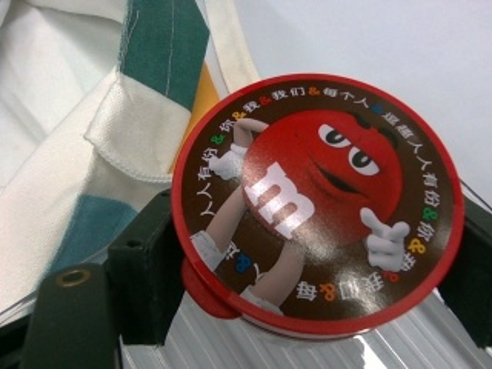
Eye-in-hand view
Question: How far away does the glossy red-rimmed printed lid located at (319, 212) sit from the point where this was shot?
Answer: 7.7 centimeters

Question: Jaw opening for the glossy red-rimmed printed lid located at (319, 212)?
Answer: 6.7 centimeters

